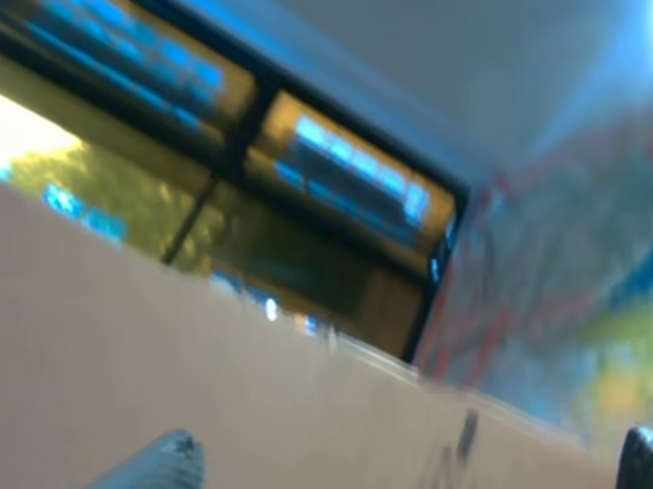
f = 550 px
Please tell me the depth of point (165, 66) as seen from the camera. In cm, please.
Approximately 293.1 cm.
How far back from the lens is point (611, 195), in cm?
Approximately 210.9 cm.
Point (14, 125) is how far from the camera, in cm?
Approximately 268.4 cm.
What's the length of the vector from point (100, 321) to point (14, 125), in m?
Approximately 2.404 m.
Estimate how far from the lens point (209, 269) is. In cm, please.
Approximately 282.2 cm.
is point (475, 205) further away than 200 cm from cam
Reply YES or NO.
YES.
